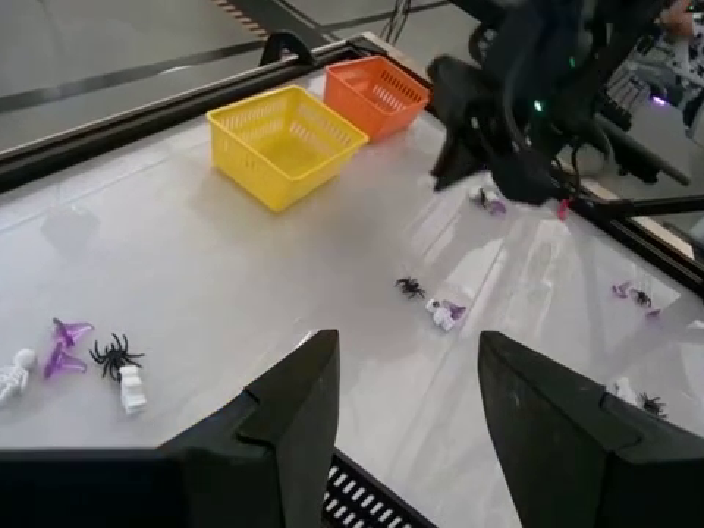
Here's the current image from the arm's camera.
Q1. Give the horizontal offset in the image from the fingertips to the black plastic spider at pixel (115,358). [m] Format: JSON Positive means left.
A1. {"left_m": 0.18}

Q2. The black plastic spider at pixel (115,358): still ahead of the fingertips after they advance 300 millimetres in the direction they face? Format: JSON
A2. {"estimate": false}

